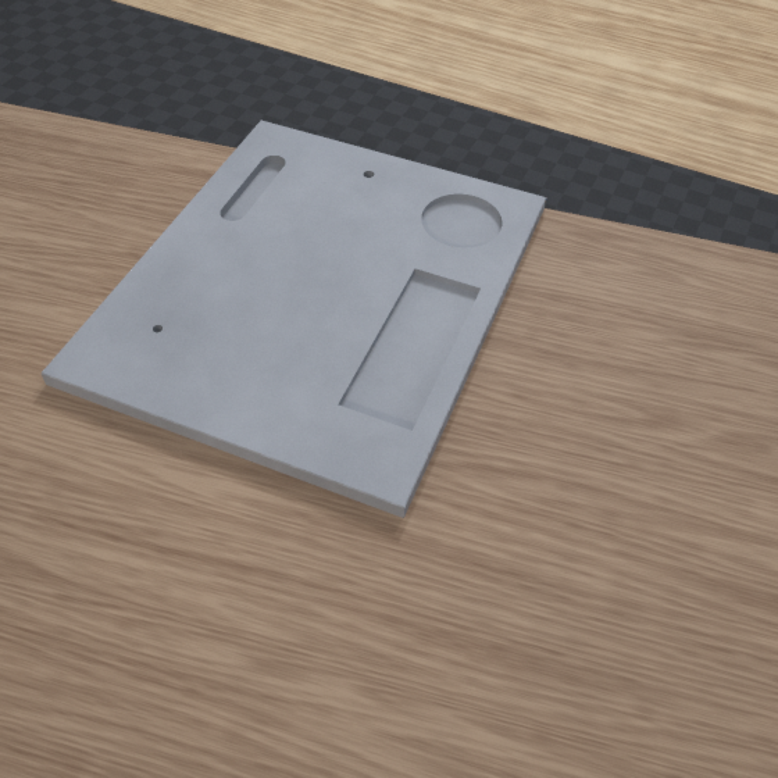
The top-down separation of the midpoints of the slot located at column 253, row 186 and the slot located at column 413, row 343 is 13 centimeters.
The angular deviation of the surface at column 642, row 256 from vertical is 90°.
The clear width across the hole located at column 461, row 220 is 4 centimeters.
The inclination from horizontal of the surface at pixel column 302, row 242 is 0°.
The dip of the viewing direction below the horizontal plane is 52°.
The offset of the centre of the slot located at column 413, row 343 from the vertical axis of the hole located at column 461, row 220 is 9 centimeters.
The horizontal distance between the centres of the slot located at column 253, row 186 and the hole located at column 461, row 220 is 11 centimeters.
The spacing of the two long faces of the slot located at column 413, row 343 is 3 centimeters.
